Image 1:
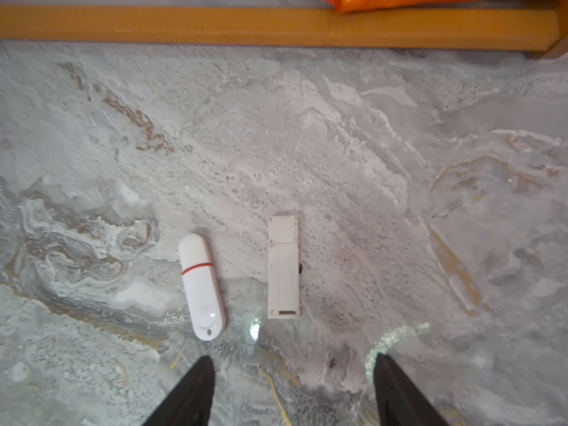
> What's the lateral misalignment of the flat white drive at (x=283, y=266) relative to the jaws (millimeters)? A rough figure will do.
I'd say 6 mm left.
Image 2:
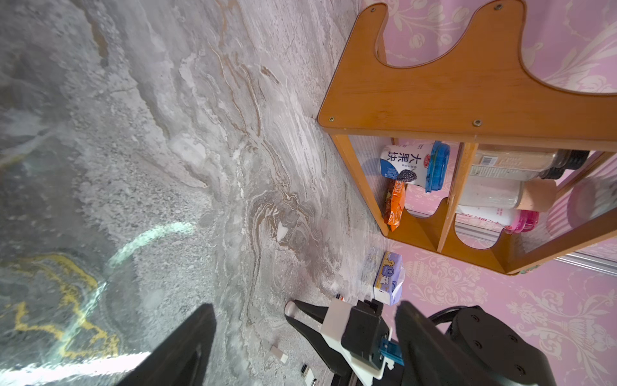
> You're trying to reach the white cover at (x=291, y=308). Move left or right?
Left!
